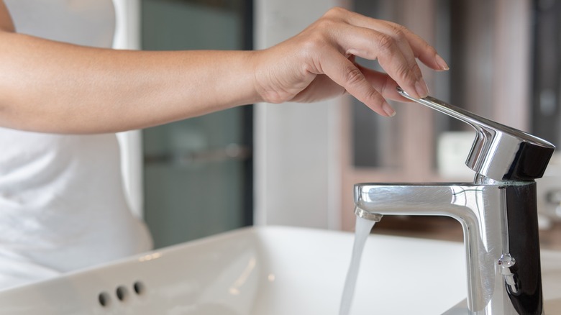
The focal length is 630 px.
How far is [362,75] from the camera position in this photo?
0.51 meters

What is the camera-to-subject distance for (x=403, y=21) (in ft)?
9.52

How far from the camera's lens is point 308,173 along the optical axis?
3.12 meters

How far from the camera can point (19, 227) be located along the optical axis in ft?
2.40

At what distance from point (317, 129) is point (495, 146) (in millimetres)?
2699

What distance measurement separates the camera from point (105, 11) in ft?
2.66

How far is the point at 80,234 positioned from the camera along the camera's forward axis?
77 cm

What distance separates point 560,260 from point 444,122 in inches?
86.5

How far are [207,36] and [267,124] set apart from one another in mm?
476

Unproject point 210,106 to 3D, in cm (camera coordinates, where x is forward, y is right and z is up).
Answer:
(55, -6, 4)

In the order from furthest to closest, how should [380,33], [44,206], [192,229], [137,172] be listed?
[192,229], [137,172], [44,206], [380,33]

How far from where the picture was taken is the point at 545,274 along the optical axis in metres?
0.65

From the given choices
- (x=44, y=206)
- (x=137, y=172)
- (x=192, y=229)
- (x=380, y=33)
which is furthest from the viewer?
(x=192, y=229)

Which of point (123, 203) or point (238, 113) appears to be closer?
point (123, 203)

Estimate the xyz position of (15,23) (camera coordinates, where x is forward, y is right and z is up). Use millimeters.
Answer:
(736, -309, 156)

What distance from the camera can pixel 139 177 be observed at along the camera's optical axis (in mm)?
2283

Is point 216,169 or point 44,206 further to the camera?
point 216,169

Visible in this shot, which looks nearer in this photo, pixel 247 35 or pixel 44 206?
pixel 44 206

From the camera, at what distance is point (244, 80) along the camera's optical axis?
1.78 feet

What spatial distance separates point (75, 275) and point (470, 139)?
7.87ft

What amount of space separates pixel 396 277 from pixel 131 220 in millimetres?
347

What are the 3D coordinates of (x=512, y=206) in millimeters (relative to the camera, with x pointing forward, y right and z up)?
(471, 173, -36)

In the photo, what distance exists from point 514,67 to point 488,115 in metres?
0.23
